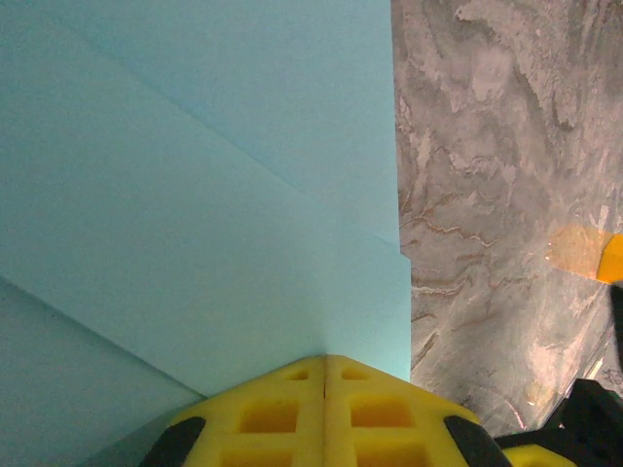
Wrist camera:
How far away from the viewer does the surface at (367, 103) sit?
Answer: About 3.1 in.
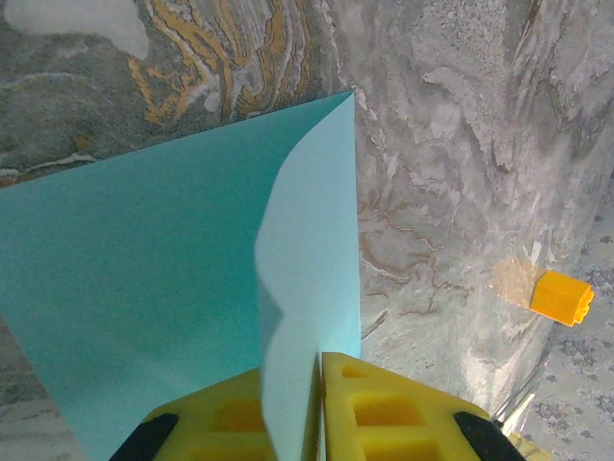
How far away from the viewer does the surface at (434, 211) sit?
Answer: About 7.0 in.
